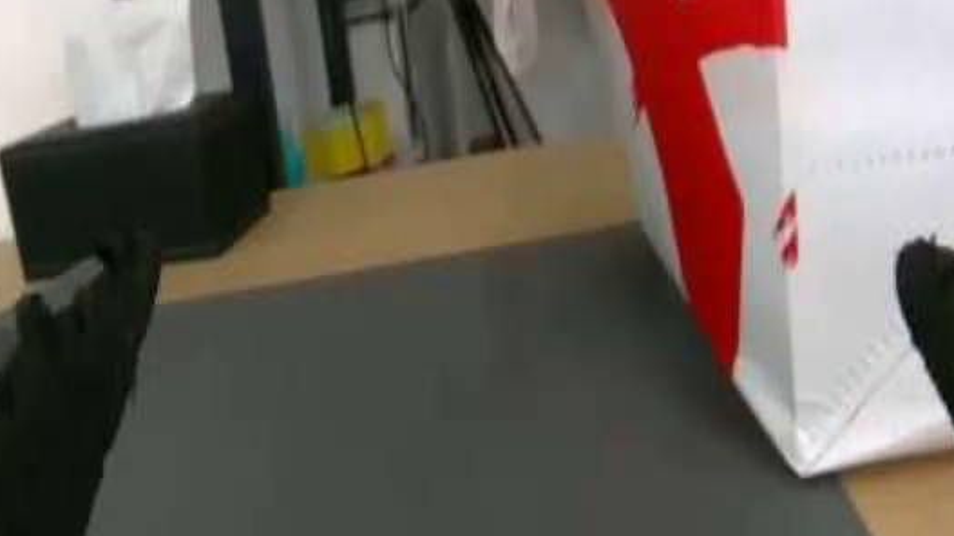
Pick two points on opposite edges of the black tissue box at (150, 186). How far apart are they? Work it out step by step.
True size: about 22.8 cm
Opposite edges: (11, 213), (265, 164)
Size in pixels = sqrt((265 - 11)^2 + (213 - 164)^2) = 259 px
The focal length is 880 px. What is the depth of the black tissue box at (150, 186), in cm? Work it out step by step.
Depth = focal length * true size / size in pixels = 880 * 22.8 / 259 = 77.5 cm
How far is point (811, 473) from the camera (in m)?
0.363
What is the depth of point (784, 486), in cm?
36.8
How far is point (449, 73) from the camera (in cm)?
325.6
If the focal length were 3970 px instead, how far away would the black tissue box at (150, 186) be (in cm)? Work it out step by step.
Depth = focal length * true size / size in pixels = 3970 * 22.8 / 259 = 349.5 cm
